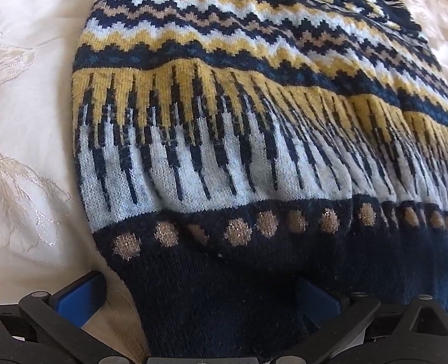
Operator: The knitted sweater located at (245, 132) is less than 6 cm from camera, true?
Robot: no
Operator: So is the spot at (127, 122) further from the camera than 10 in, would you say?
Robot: no
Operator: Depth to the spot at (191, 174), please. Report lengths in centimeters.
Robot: The depth is 12.6 cm.
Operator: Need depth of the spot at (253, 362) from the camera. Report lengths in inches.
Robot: About 2.3 in from the camera.
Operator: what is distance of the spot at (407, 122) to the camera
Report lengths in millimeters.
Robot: It's 210 mm away.
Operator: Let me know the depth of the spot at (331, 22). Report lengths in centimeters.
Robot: Around 23.2 cm.
